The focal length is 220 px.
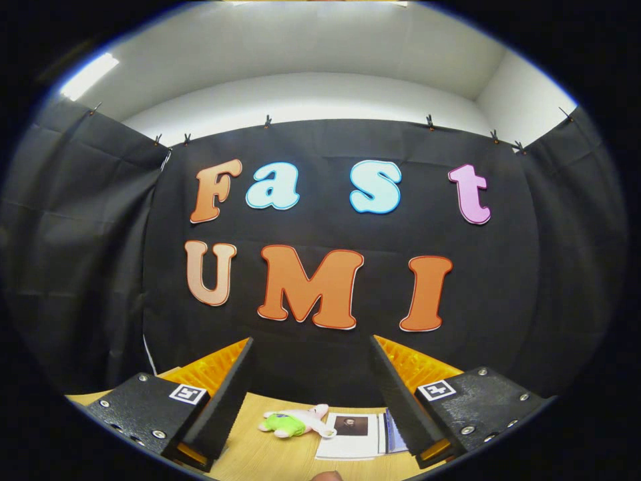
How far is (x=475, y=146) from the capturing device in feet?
2.525

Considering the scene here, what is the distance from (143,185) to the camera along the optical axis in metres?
0.954

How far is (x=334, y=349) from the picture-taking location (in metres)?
0.689

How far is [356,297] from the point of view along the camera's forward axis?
716 mm

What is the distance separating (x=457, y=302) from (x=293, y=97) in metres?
1.669

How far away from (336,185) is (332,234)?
22.4 cm

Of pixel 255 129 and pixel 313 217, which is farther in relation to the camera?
pixel 255 129

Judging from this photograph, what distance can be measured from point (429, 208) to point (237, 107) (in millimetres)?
1522

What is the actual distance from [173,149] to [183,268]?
3.209 feet

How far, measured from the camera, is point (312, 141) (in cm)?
90.6

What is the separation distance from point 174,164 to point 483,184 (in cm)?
166.9

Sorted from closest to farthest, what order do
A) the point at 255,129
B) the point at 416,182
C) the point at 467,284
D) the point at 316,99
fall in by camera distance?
1. the point at 467,284
2. the point at 416,182
3. the point at 255,129
4. the point at 316,99

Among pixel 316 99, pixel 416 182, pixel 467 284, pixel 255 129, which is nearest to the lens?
pixel 467 284

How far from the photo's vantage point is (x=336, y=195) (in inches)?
32.02

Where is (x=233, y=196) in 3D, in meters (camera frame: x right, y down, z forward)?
(-0.387, -0.228, 0.909)

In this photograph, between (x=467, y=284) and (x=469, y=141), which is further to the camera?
(x=469, y=141)

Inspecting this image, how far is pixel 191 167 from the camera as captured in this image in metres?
1.030

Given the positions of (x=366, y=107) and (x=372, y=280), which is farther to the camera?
(x=366, y=107)

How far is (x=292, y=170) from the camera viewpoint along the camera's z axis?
0.879 metres

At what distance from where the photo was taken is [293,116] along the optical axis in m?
1.148

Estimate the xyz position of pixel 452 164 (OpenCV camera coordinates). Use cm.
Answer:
(56.8, -37.8, 76.6)

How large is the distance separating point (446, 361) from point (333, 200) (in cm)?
83.7

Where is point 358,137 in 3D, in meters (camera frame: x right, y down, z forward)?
(0.171, -0.525, 0.870)
